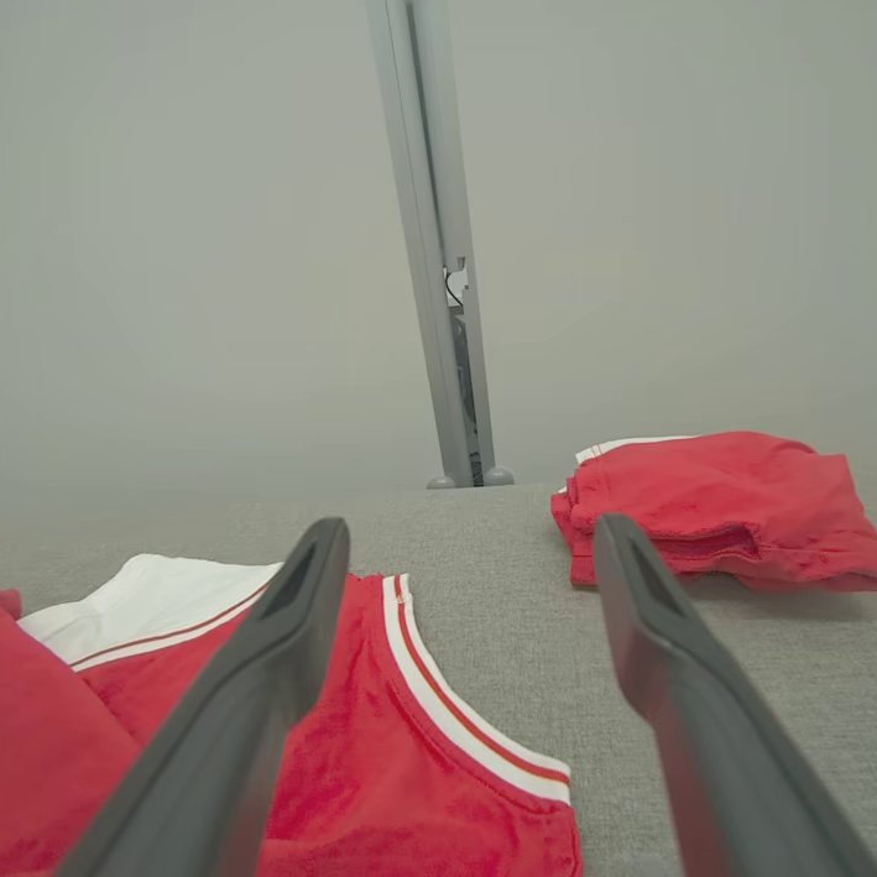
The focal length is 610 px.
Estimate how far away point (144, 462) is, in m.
0.838
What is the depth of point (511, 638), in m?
0.302
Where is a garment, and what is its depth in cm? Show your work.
Location: (746, 507)
Opposite edges: (552, 511), (864, 511)
Size in the image = 864 − 552 = 312 px
True size ≈ 15.7 cm
Depth = focal length × true size ÷ size in the image = 610 × 15.7 ÷ 312 = 30.7 cm
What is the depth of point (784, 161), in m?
0.617
